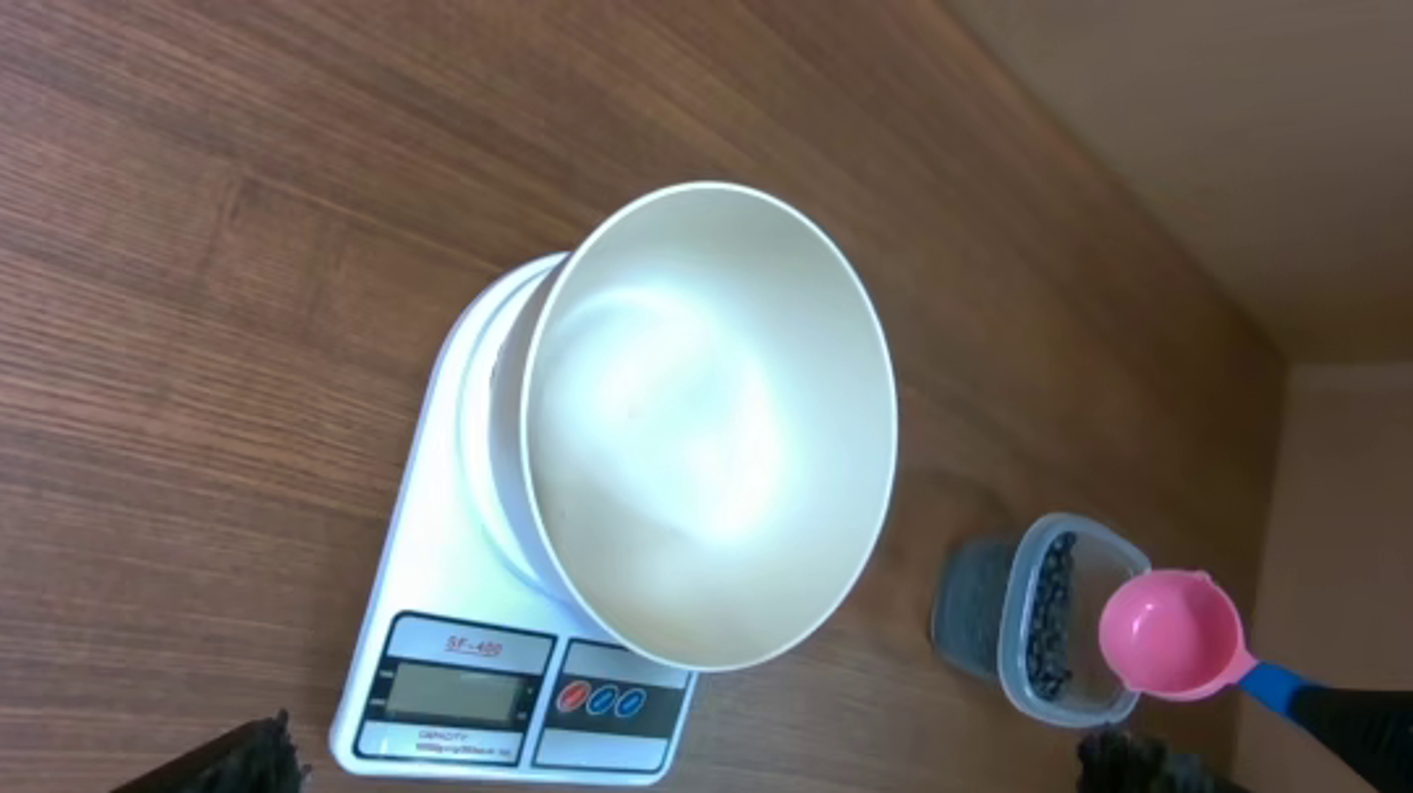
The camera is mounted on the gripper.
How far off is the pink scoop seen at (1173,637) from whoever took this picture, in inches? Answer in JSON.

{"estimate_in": 18.5}

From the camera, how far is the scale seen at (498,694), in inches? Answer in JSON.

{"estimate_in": 13.1}

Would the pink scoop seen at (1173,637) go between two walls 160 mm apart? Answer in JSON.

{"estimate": true}

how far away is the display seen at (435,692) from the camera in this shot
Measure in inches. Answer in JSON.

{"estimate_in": 12.4}

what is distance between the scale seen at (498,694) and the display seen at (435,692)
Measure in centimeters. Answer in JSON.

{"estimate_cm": 2.5}

